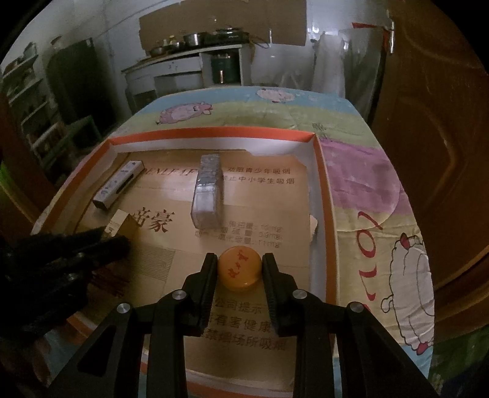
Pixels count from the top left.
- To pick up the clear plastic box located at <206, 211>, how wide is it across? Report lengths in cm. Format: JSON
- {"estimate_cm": 2.3}
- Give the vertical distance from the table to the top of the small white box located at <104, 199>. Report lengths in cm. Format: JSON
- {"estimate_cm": 1.9}
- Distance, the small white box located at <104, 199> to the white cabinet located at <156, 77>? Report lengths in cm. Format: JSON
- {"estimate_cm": 176.9}
